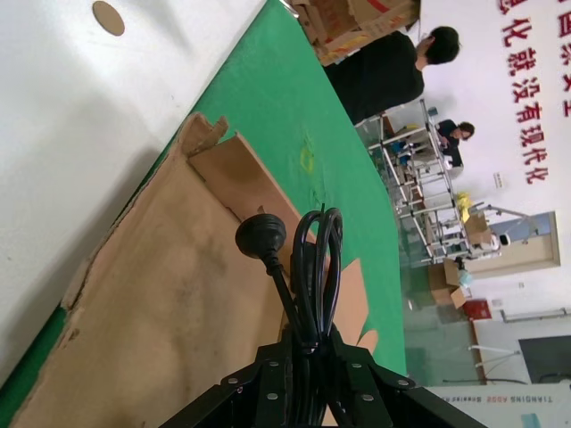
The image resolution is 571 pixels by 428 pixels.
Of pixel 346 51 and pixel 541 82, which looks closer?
pixel 346 51

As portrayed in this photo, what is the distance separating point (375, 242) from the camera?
26.92 inches

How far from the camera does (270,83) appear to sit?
1.526ft

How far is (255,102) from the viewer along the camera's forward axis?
1.365 ft

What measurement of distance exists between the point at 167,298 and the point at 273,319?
0.127 m

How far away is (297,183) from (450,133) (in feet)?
15.944

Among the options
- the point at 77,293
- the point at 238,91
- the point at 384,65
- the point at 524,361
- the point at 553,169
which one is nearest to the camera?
the point at 77,293

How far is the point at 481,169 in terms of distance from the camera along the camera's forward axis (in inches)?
212.96

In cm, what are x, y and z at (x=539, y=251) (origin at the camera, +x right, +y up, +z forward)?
(420.9, -58.3, 577.8)

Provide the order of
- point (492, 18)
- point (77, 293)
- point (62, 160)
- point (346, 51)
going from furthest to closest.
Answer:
point (492, 18) > point (346, 51) > point (62, 160) > point (77, 293)

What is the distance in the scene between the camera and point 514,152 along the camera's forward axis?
5.203 meters

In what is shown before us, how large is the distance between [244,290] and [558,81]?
5.971 m

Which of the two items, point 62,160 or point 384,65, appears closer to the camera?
point 62,160

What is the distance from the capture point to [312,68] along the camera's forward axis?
63.7cm

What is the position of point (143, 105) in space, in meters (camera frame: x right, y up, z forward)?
(-0.112, 0.086, 0.270)

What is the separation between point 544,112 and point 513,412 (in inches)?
181.33

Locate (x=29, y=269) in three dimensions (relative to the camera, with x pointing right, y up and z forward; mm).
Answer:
(-130, -27, 174)

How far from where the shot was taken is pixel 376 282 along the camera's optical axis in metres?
0.626

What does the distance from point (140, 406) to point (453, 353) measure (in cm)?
570.4

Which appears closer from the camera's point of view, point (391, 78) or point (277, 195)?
point (277, 195)

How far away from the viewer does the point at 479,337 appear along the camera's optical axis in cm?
632.3

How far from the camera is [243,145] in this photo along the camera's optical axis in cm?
26.0

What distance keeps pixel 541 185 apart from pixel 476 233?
5.866 feet
